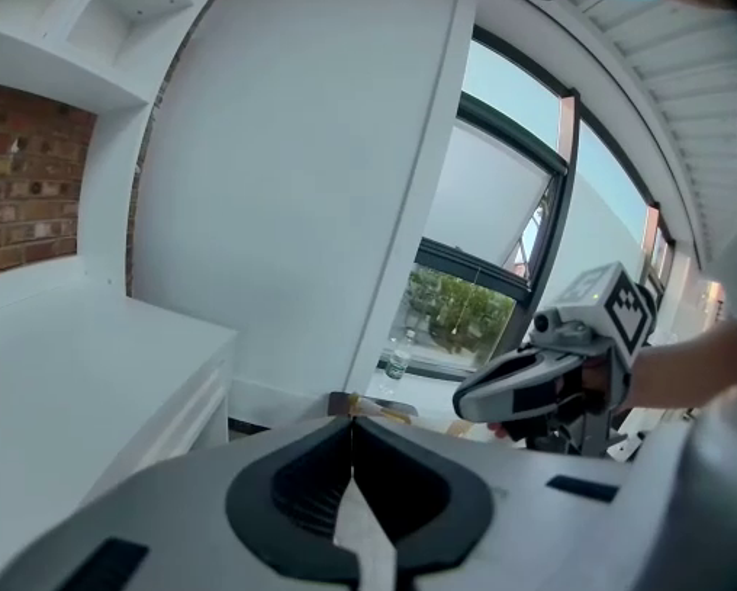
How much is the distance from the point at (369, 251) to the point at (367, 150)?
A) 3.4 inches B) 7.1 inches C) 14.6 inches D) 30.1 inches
C) 14.6 inches
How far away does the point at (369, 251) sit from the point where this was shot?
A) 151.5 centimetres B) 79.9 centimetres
B) 79.9 centimetres
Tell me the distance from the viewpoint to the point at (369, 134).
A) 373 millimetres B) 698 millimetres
B) 698 millimetres
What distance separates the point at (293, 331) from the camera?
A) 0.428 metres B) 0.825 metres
B) 0.825 metres
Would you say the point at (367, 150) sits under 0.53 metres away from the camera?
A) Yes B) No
B) No
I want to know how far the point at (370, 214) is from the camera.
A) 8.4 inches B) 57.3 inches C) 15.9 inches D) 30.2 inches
D) 30.2 inches
